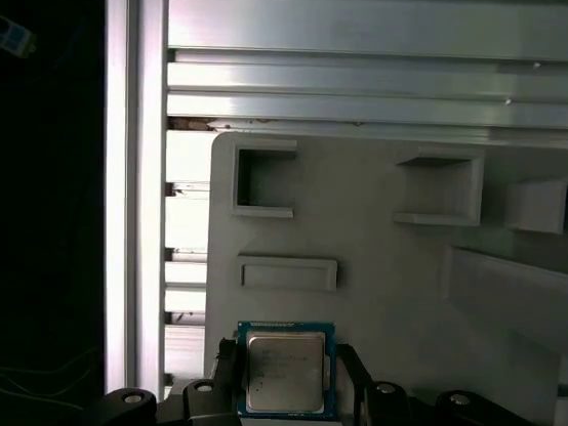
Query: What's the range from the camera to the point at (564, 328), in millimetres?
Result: Maybe 143 millimetres.
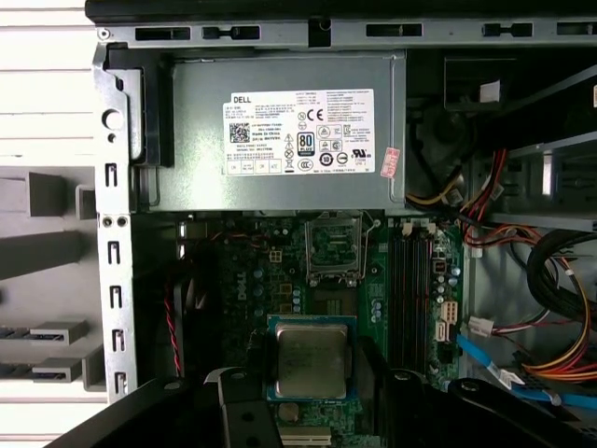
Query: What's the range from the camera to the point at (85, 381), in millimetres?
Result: Maybe 319 millimetres.
